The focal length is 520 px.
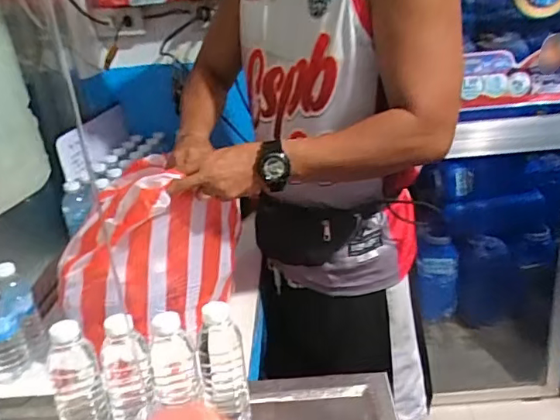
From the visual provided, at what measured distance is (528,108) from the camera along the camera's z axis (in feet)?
4.69

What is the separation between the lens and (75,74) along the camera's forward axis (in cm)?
122.0

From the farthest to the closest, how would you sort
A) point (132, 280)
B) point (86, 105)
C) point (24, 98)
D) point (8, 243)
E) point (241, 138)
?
point (241, 138) > point (86, 105) > point (24, 98) > point (8, 243) > point (132, 280)

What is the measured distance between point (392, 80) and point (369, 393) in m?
0.52

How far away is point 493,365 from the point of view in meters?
2.15

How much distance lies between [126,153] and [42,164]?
28.5 cm

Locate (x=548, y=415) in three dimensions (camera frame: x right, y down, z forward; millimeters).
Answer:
(924, 707, 1767)

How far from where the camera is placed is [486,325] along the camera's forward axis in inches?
86.54

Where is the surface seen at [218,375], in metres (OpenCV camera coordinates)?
(-0.078, 0.209, 0.662)

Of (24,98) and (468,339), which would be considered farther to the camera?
(468,339)

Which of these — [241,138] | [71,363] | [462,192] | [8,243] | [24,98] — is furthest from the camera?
[462,192]

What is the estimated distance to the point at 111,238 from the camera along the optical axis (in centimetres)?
77.8

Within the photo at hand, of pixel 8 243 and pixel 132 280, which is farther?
pixel 8 243

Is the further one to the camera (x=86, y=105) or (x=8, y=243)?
(x=86, y=105)

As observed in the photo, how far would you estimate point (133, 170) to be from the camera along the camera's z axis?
3.447ft

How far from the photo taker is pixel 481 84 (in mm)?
1378

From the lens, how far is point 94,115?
1.34 m

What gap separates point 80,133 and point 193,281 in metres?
0.60

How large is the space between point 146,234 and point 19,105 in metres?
0.46

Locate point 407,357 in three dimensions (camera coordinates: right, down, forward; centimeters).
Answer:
(25.4, 29.5, 103.6)

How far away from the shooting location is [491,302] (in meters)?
2.20

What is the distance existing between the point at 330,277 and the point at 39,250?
1.808 ft

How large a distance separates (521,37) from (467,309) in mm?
1171
